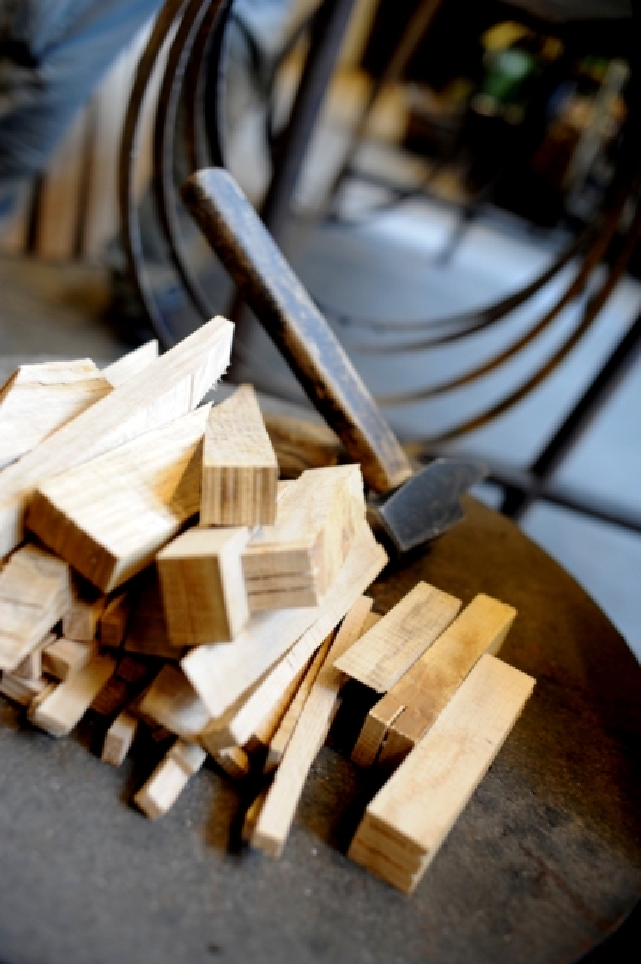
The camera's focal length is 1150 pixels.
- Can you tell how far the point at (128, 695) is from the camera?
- 55.4cm
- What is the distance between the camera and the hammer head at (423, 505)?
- 71.5cm
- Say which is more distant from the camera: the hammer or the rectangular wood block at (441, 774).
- the hammer
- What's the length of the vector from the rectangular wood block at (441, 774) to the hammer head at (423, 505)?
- 21.8cm
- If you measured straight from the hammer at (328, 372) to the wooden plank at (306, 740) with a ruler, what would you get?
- 25.3cm
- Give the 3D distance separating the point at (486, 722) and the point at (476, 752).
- 2.2cm
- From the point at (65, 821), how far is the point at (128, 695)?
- 7.3cm
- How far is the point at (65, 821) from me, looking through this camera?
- 50.0cm
